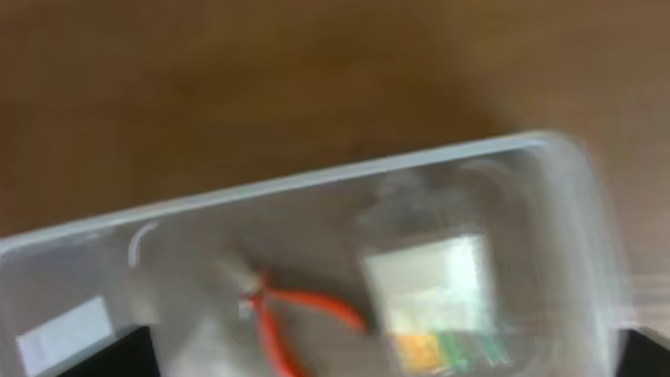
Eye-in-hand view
Q: Is the point at x=236, y=45 nearer than 60 cm to the camera or not?
A: Yes.
Q: quick q: the point at x=140, y=206 under 51 cm from the cam?
A: Yes.
Q: Which is the more distant of the point at x=187, y=277 and the point at x=613, y=176?
A: The point at x=187, y=277.
Q: Not the pixel distance, the real one: how far is the point at x=613, y=176 from the point at x=639, y=291?
A: 7.2 cm.
Q: Estimate the camera's range to the point at x=639, y=291.
A: 28.2 cm.
Q: Let me know whether the point at x=348, y=40 is farther from the camera than 38 cm.
A: No.
Q: Give me the range from the camera to the point at x=257, y=86.
A: 32.4 cm.
Q: Could you work out the distance between the point at x=140, y=206 and the point at x=257, y=86?
A: 12.4 cm.
